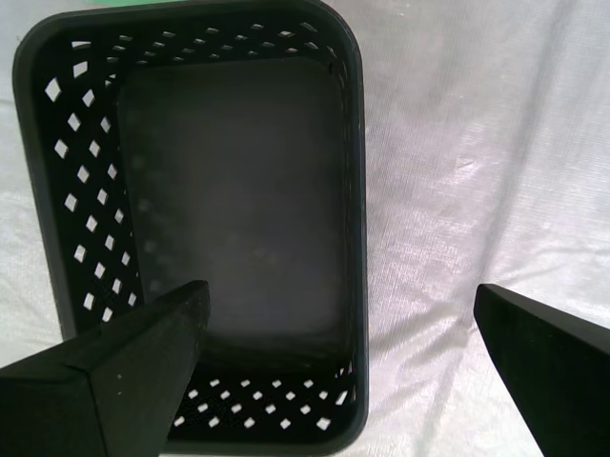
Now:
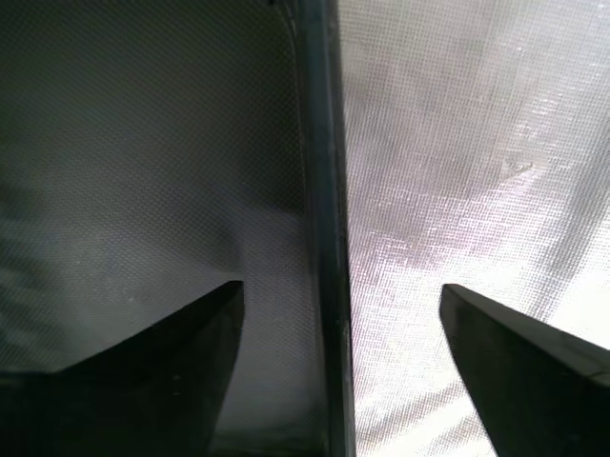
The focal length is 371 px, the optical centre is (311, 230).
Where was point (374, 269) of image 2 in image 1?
[382, 221]
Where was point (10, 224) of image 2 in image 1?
[174, 187]
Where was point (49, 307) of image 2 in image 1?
[185, 239]
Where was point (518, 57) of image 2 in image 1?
[461, 101]
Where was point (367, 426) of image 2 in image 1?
[377, 337]
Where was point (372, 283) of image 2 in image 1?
[381, 230]
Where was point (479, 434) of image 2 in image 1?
[455, 348]
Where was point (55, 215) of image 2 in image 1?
[200, 182]
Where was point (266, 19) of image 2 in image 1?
[327, 80]
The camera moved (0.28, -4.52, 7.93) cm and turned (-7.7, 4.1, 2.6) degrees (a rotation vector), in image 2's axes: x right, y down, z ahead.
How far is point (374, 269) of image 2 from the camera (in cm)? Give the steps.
In image 1: (382, 221)
Lens distortion: small
Without the rotation = (382, 221) rotated by (7.7, -4.1, -2.6) degrees = (354, 168)
Parallax in y = 168 − 269 = -101 px
Pixels from centre = 168 − 230 = -62 px
Depth = (focal length × move down − pixels from centre × move ahead) / parallax = (371 × (-4.52) − (-62) × 7.93) / (-101) = (-1676.92 − (-491.66)) / (-101) = -1185.26 / (-101) = 11.7 cm
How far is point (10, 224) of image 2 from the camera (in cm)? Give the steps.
In image 1: (174, 187)
Lens distortion: small
Without the rotation = (174, 187) rotated by (7.7, -4.1, -2.6) degrees = (136, 141)
Parallax in x = 136 − 10 = 126 px
Pixels from centre = 136 − 311 = -175 px
Depth = (focal length × move right − pixels from centre × move ahead) / parallax = (371 × 0.28 − (-175) × 7.93) / 126 = (103.88 − (-1387.75)) / 126 = 1491.63 / 126 = 11.8 cm
